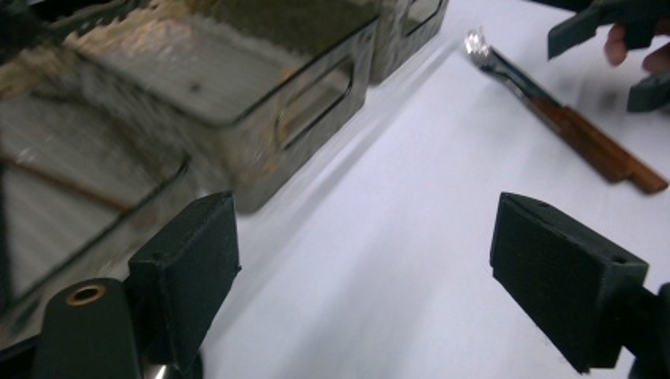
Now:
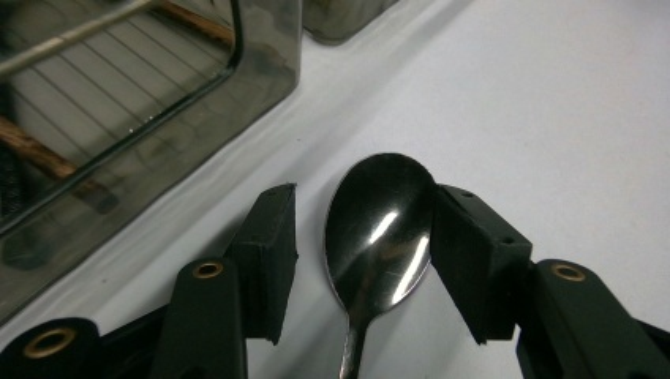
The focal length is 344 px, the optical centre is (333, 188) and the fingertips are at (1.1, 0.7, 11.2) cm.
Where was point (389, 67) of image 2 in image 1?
[290, 227]
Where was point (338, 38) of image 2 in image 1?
[252, 210]
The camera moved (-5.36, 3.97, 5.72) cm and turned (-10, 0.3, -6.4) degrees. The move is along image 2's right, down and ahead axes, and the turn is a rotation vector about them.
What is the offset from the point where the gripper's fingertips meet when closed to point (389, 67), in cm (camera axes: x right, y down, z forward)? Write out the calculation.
Match in image 1: (290, 227)
Lens distortion: small
Without the rotation = (290, 227) rotated by (10, -0.3, 6.4) degrees = (288, 162)
Shift in x = 288 − 389 = -101 px
Pixels from centre = 288 − 333 = -45 px
Depth = (focal length × move right − pixels from centre × move ahead) / shift = (344 × (-5.36) − (-45) × 5.72) / (-101) = (-1843.84 − (-257.4)) / (-101) = -1586.44 / (-101) = 15.7 cm
Right of the camera = (x − centre x) × depth / focal length = (389 − 333) × 15.7 / 344 = 2.6 cm
Down from the camera = (y − centre y) × depth / focal length = (67 − 188) × 15.7 / 344 = -5.5 cm
Offset = (right, down, depth) − fingertips = (2.6, -5.5, 15.7) − (1.1, 0.7, 11.2) = (1.5, -6.2, 4.5) cm
If I closed now, would that point be between the fingertips? no
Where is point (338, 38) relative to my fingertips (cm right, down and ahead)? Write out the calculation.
Match in image 1: (252, 210)
Lens distortion: small
Without the rotation = (252, 210) rotated by (10, -0.3, 6.4) degrees = (251, 141)
Shift in y = 141 − 38 = 103 px
Pixels from centre = 141 − 188 = -47 px
Depth = (focal length × move down − pixels from centre × move ahead) / shift = (344 × 3.97 − (-47) × 5.72) / 103 = (1365.68 − (-268.84)) / 103 = 1634.52 / 103 = 15.9 cm
Right of the camera = (x − centre x) × depth / focal length = (338 − 333) × 15.9 / 344 = 0.2 cm
Down from the camera = (y − centre y) × depth / focal length = (38 − 188) × 15.9 / 344 = -6.9 cm
Offset = (right, down, depth) − fingertips = (0.2, -6.9, 15.9) − (1.1, 0.7, 11.2) = (-0.9, -7.6, 4.7) cm
If I closed now, would that point be between the fingertips? no
